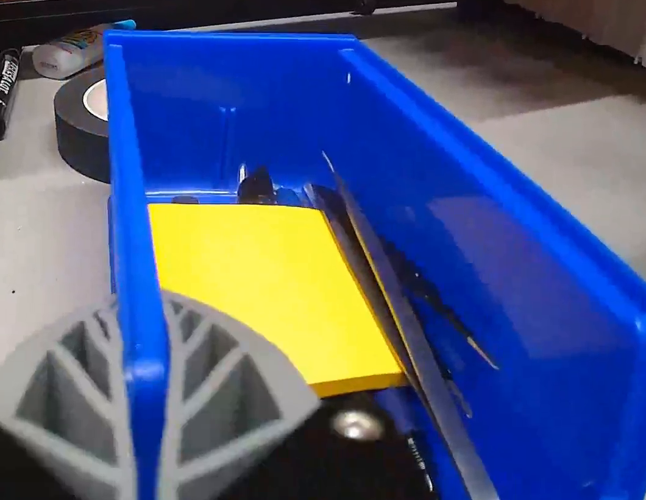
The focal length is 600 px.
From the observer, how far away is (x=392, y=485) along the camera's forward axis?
0.075 m

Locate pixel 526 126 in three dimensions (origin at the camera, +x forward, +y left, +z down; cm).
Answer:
(37.6, -12.3, -7.1)

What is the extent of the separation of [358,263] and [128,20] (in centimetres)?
33.7

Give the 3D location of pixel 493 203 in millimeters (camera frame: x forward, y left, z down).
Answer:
(166, -45, -11)

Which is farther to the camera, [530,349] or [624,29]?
[624,29]

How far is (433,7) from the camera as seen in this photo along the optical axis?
0.596 m

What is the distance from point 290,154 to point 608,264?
14.4 centimetres

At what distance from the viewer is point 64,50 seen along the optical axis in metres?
0.357

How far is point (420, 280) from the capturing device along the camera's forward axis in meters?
0.194

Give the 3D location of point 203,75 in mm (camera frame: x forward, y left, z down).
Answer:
(230, 44, -68)

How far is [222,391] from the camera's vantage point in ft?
0.301

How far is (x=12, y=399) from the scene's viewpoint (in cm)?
7.9

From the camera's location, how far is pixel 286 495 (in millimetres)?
72

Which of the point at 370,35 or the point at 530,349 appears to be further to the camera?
the point at 370,35

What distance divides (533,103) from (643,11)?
0.317ft

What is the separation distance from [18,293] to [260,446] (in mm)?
158

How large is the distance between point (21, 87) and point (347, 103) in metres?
0.235

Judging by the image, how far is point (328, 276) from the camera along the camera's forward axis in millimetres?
199

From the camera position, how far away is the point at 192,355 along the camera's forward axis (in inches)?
3.92

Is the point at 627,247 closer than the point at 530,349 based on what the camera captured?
No

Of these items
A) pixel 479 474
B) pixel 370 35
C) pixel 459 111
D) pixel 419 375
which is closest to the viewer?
pixel 479 474

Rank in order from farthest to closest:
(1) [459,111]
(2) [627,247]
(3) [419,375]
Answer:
(1) [459,111]
(2) [627,247]
(3) [419,375]

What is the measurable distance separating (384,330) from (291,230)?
5.3 centimetres
